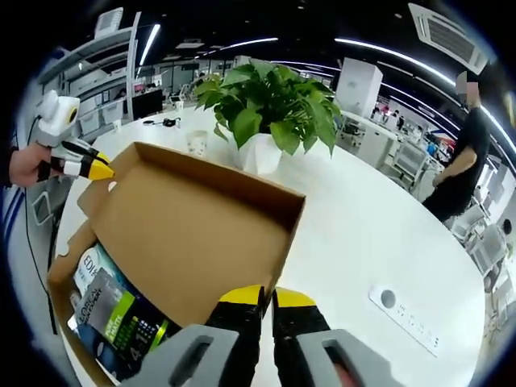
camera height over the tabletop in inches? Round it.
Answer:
around 10 in
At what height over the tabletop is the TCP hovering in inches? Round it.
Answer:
around 5 in
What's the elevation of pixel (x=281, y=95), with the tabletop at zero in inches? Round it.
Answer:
around 9 in
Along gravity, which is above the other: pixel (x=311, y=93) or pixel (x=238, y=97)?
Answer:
pixel (x=311, y=93)
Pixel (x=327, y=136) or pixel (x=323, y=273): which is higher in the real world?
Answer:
pixel (x=327, y=136)
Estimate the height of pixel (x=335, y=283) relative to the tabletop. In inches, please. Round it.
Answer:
around 0 in
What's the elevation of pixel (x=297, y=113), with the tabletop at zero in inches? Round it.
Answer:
around 7 in
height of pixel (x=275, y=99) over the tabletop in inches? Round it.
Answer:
around 8 in
